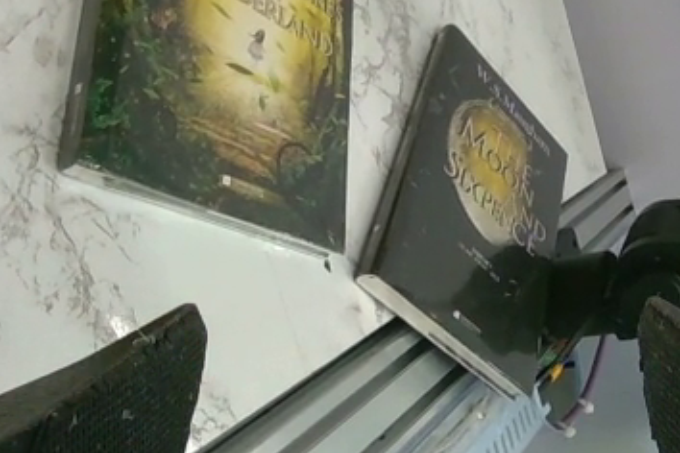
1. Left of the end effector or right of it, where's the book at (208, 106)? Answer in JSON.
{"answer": "left"}
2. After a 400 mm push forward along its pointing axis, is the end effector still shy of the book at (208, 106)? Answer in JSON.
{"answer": false}
